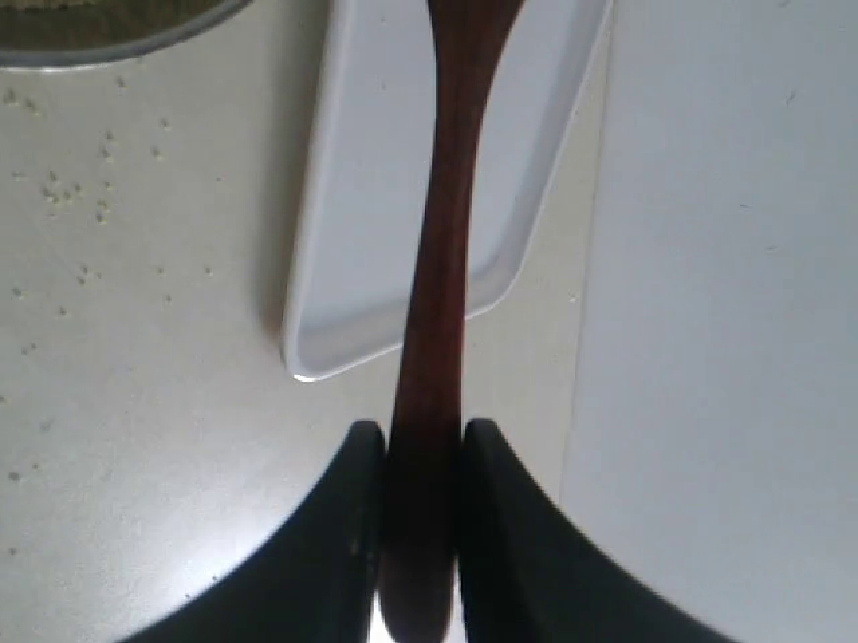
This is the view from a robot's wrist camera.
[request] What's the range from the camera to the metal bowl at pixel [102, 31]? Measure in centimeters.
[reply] 12.1 cm.
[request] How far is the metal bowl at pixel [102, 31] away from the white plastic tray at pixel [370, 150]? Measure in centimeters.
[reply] 15.9 cm.
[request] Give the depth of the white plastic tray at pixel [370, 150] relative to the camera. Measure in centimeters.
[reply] 27.6 cm.
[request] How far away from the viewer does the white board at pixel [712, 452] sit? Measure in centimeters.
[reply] 55.3 cm.
